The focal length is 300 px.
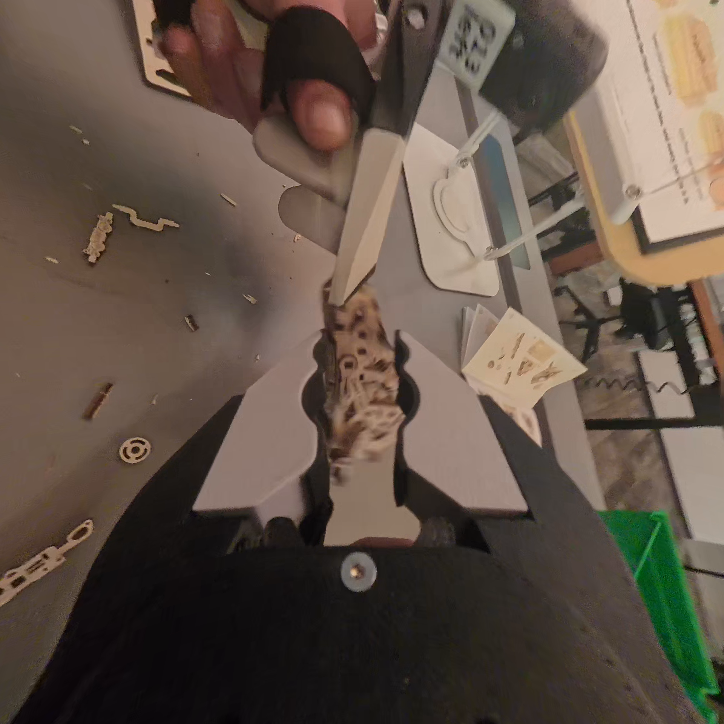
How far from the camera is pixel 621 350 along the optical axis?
3316 mm

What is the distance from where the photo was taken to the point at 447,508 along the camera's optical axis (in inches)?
2.55

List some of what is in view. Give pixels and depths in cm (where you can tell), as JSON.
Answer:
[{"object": "slotted strip", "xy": [35, 563], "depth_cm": 13.2}, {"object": "green bin", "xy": [666, 607], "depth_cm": 38.3}, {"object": "open booklet", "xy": [521, 364], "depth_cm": 38.1}, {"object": "small ring", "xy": [135, 450]}, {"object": "model", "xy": [364, 372], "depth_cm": 13.7}]

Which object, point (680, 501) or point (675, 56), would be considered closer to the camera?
point (675, 56)

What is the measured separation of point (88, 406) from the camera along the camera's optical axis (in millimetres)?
154

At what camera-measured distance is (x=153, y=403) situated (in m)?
0.171

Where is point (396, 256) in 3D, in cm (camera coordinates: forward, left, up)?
(32.5, -3.7, 11.2)

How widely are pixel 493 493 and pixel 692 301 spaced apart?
68.74 inches

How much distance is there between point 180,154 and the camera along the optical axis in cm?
20.7

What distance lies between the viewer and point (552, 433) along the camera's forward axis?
0.465m

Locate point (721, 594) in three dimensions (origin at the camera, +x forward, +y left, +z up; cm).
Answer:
(366.0, -433.2, -279.6)

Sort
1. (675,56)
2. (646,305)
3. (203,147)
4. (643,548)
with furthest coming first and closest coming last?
1. (646,305)
2. (643,548)
3. (675,56)
4. (203,147)

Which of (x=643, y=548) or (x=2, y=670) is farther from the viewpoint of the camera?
(x=643, y=548)

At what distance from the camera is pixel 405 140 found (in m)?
0.112

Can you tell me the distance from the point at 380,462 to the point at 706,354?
169.1cm

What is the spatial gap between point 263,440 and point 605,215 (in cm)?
32.5

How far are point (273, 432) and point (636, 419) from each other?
6.897 feet

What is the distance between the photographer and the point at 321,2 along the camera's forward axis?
0.107 m
